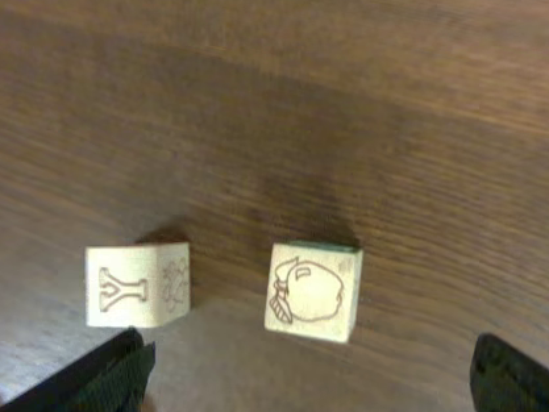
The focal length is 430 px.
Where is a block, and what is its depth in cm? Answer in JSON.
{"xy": [315, 269], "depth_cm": 14.6}
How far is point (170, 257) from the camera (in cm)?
17.0
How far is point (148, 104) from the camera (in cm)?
19.7
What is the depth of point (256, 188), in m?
0.184
